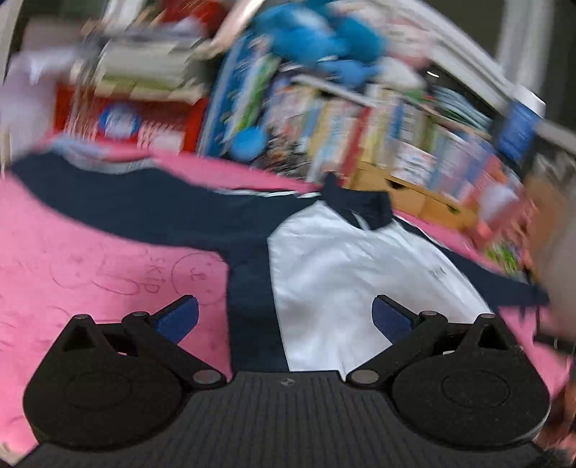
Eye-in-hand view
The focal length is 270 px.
the red box at column 130, row 126–the pink table cover at column 72, row 266 distance (cm): 35.2
the surface at column 283, row 164–the surface at column 218, row 118 distance (cm): 17.9
the surface at column 390, row 233–the surface at column 182, row 55 distance (cm): 49.7
